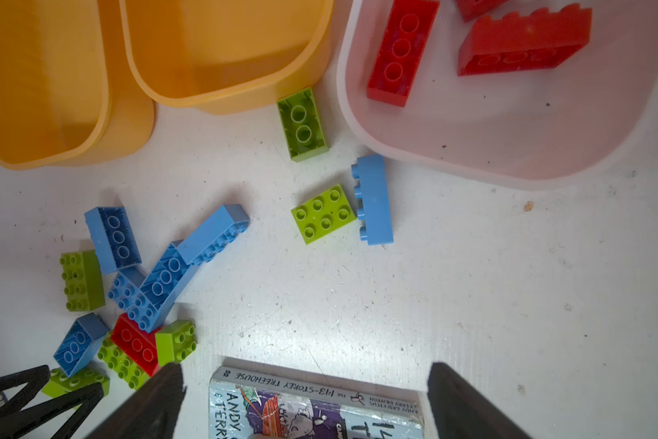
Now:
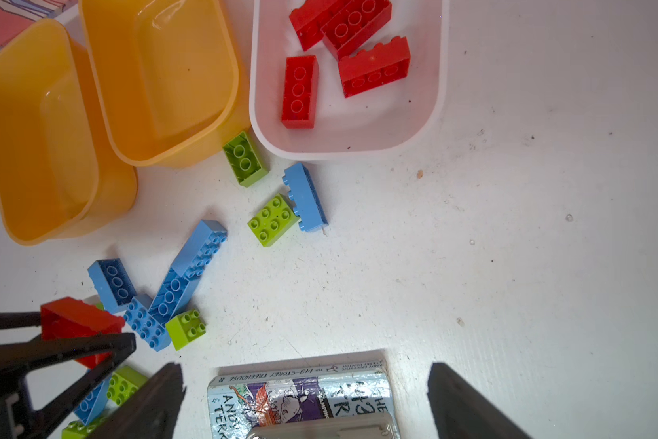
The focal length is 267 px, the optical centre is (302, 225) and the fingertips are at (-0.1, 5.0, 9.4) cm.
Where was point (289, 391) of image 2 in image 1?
[304, 410]
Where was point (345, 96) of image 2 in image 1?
[458, 73]
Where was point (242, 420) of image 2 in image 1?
[245, 423]
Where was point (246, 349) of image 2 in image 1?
[259, 347]
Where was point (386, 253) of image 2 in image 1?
[455, 289]
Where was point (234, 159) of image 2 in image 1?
[289, 123]
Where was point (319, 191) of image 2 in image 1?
[391, 194]
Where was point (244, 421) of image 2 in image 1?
[246, 424]
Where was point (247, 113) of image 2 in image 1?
[328, 67]
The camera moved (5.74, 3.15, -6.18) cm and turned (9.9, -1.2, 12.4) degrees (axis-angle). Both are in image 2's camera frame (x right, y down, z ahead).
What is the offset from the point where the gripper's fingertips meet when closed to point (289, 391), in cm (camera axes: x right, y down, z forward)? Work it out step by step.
Same point in image 1: (304, 410)
Lens distortion: small
Corrected for the turn = (304, 410) rotated by (-9.9, 1.2, -12.4) degrees = (362, 482)
Parallax in y = 482 - 391 = 91 px
Pixels from centre = 482 - 225 = 257 px
Depth = (focal length * move down - pixels from centre * move ahead) / parallax = (267 * 3.15 - 257 * (-6.18)) / 91 = (841.05 - (-1588.26)) / 91 = 2429.31 / 91 = 26.7 cm
Right of the camera: about -1.3 cm
Down from the camera: about 15.6 cm
Offset = (right, down, depth) - fingertips = (-1.3, 15.6, 26.7) - (-0.1, 5.0, 9.4) = (-1.2, 10.6, 17.3) cm
Between the fingers? no
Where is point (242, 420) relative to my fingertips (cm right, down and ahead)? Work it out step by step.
Same point in image 1: (245, 423)
Lens distortion: small
Corrected for the turn = (245, 423) rotated by (-9.9, 1.2, -12.4) degrees = (298, 514)
Parallax in y = 514 - 420 = 94 px
Pixels from centre = 514 - 225 = 289 px
Depth = (focal length * move down - pixels from centre * move ahead) / parallax = (267 * 3.15 - 289 * (-6.18)) / 94 = (841.05 - (-1786.02)) / 94 = 2627.07 / 94 = 27.9 cm
Right of the camera: about -6.3 cm
Down from the camera: about 19.1 cm
Offset = (right, down, depth) - fingertips = (-6.3, 19.1, 27.9) - (-0.1, 5.0, 9.4) = (-6.2, 14.1, 18.5) cm
Between the fingers? no
